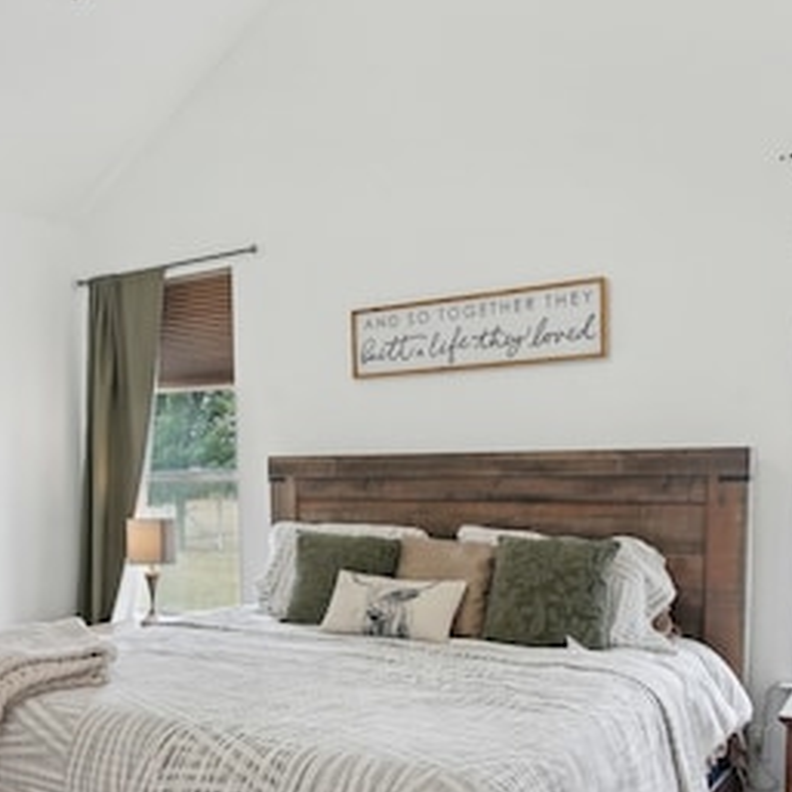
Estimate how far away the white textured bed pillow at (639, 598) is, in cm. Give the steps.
Endpoints: (640, 538), (638, 646)
Real span ~ 34.8 cm
Apparent span = sqrt((640 - 638)**2 + (646 - 538)**2) = 108 px
Focal length ~ 970 px
Distance from the camera = focal length * real span / apparent span = 970 * 34.8 / 108 = 312.6 cm
